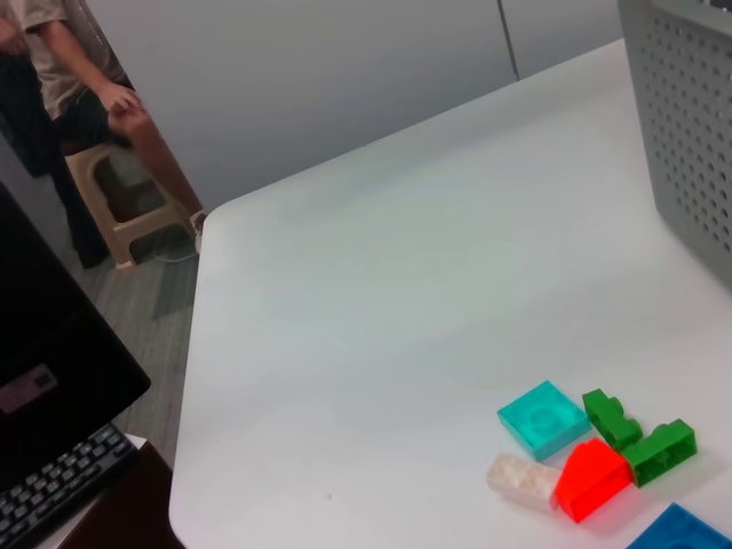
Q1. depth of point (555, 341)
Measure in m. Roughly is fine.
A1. 0.39 m

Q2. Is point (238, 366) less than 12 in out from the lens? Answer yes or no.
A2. no

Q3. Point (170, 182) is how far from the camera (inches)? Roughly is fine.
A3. 84 in

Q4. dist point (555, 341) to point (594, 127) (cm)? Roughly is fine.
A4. 24 cm

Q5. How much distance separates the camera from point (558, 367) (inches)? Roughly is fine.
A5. 15 in

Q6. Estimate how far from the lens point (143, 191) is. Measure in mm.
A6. 2501 mm

